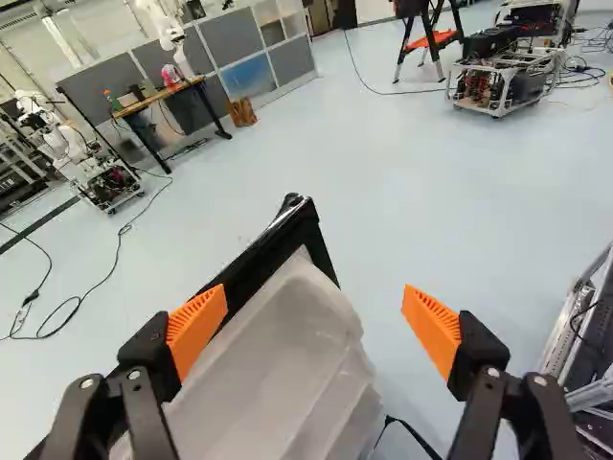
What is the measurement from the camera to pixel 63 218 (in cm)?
264.7

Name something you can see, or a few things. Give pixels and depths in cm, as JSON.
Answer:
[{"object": "pale floor", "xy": [499, 249], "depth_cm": 102.0}]

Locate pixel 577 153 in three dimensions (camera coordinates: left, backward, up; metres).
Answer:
(-1.542, -1.296, 0.502)

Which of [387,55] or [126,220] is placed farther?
[387,55]

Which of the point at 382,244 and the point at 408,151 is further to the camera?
the point at 408,151

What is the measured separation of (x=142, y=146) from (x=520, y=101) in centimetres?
387.7

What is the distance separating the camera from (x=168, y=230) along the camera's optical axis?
1855mm

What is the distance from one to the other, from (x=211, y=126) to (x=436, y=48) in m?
2.904

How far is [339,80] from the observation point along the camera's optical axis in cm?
349.0

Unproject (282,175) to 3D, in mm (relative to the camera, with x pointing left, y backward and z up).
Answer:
(291, -1985, 547)

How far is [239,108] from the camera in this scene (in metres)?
3.030

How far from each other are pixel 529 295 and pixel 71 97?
3.973 metres

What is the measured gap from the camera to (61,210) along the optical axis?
2.868 metres

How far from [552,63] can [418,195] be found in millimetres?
1471

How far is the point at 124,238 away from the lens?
195.8 cm

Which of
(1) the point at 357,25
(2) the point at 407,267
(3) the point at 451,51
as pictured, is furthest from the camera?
(1) the point at 357,25

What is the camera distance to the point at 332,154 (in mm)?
2011

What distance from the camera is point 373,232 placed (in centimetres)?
128.2
